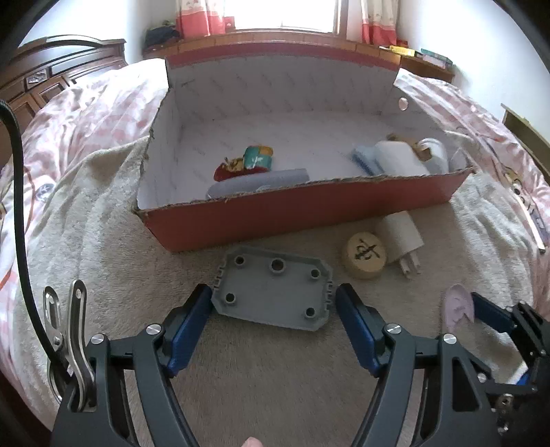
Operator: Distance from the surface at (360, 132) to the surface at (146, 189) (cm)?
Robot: 22 centimeters
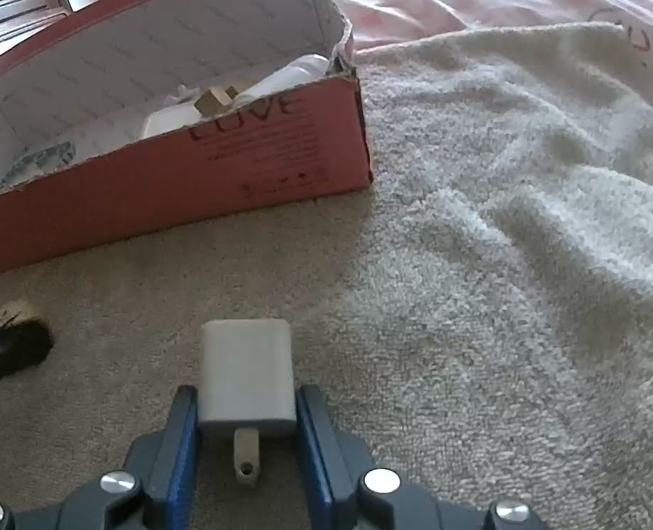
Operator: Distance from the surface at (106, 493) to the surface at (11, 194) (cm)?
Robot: 15 centimeters
